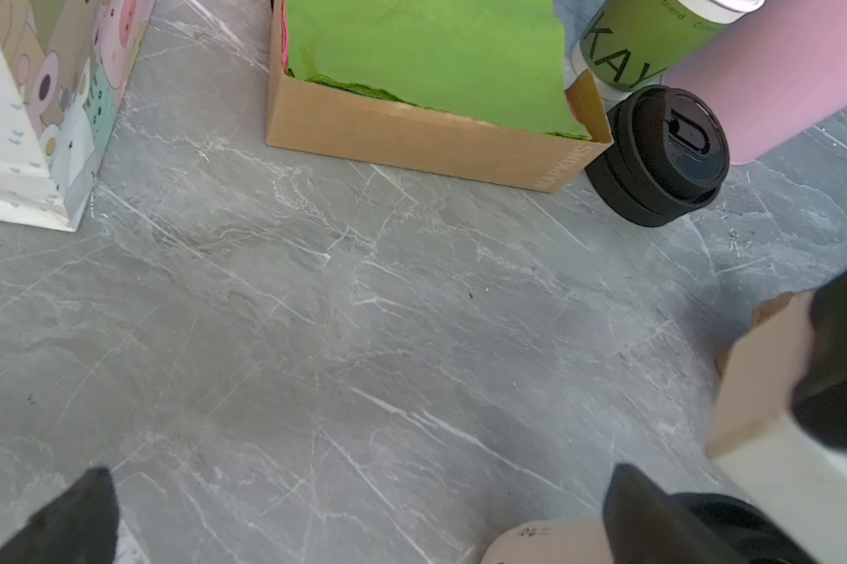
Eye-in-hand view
Q1. Looking down the gripper's axis, how far ahead of the tips is the shallow cardboard box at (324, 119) in mm? Reply in plain English.
A1. The axial distance from the jaws to the shallow cardboard box is 206 mm.

Q2. pointing at the shallow cardboard box: required horizontal and vertical move
In mm, please. Reply in plain English.
A2. Aligning the claw with the shallow cardboard box in the gripper frame takes 23 mm left and 4 mm up.

